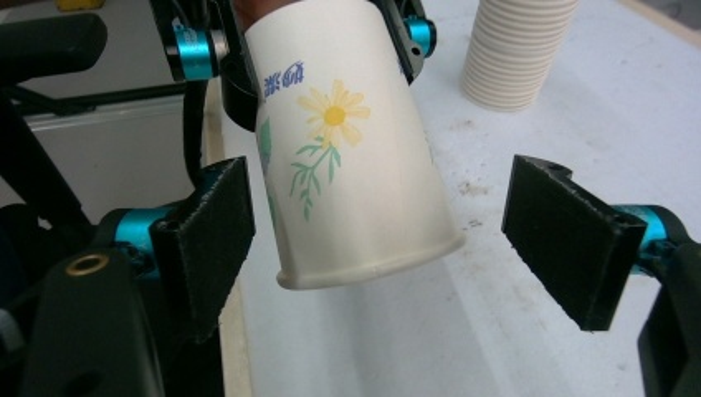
Depth-wise, the point at 515,267 or the point at 331,204: which comes first? Answer in a sentence. -> From the camera's viewpoint, the closer of the point at 515,267 and the point at 331,204 is the point at 331,204.
In this photo, does the point at 55,148 lie less than 81 centimetres from the point the shot was taken from? Reply YES or NO. -> NO.
Tell me whether the point at 339,101 is closer to the camera than the point at 663,81. Reply YES or NO. -> YES.
